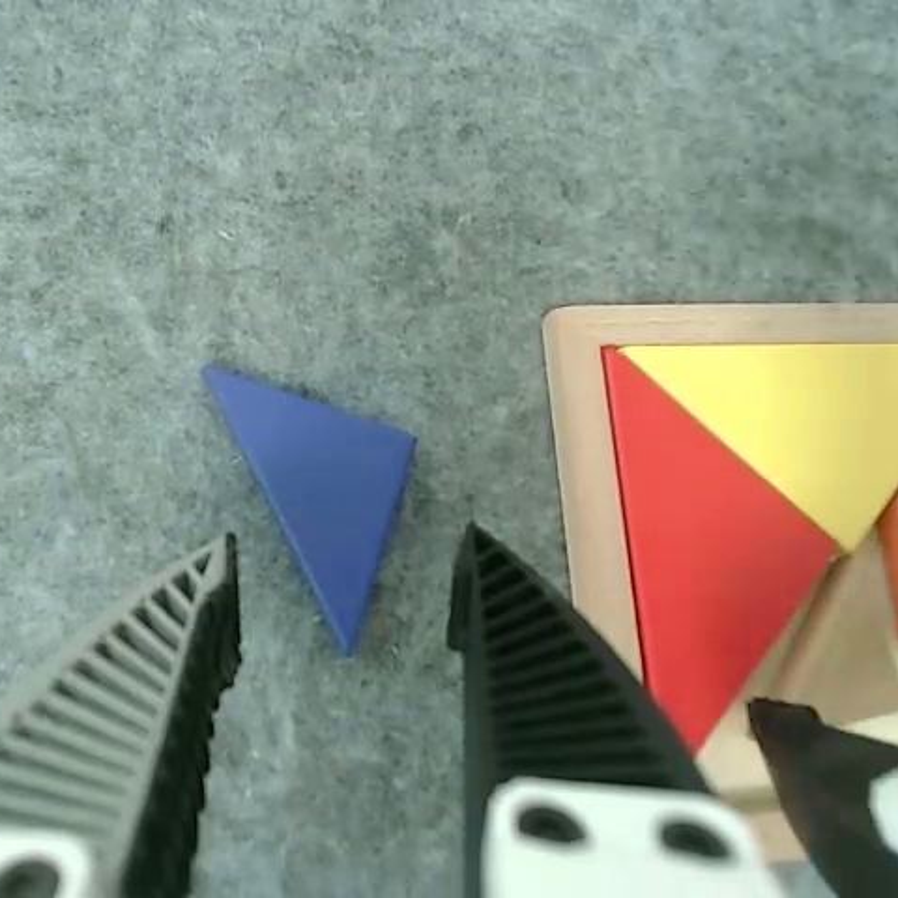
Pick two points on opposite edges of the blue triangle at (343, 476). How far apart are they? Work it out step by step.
Actual size ~ 3.4 cm
Endpoints: (274, 512), (416, 440)
Size in pixels = sqrt((416 - 274)**2 + (512 - 440)**2) = 159 px
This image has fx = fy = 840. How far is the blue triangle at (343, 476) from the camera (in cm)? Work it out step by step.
Depth = focal length * actual size / size in pixels = 840 * 3.4 / 159 = 18.0 cm
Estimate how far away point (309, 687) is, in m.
0.175
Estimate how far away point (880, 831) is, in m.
0.107
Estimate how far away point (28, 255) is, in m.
0.188
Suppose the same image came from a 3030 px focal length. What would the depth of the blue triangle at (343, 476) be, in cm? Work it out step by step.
Depth = focal length * actual size / size in pixels = 3030 * 3.4 / 159 = 64.8 cm
